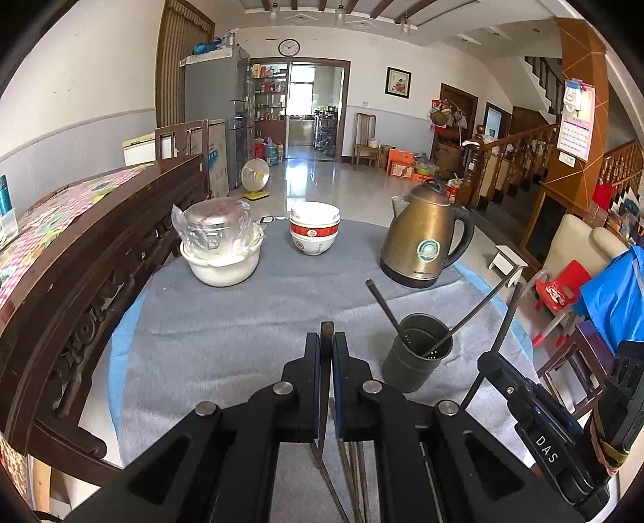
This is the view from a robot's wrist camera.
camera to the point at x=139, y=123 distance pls 1.392 m
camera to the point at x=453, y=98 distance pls 3.460 m
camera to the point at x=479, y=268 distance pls 1.775 m
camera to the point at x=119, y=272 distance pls 0.402 m
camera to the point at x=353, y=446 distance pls 0.267 m
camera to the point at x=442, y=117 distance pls 3.696 m
